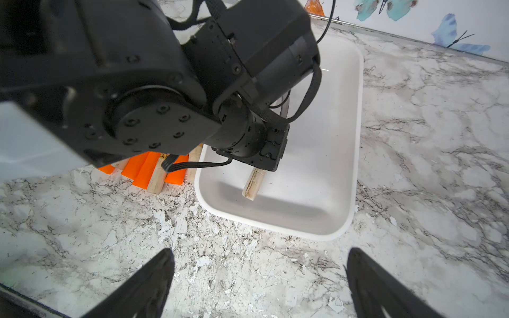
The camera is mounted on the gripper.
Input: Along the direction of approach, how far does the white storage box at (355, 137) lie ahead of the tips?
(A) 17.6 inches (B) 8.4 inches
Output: (B)
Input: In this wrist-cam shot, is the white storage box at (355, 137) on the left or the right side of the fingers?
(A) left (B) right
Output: (B)
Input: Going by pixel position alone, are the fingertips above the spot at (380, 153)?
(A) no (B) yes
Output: (A)
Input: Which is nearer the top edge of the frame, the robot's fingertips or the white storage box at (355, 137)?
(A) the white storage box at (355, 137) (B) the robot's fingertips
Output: (A)
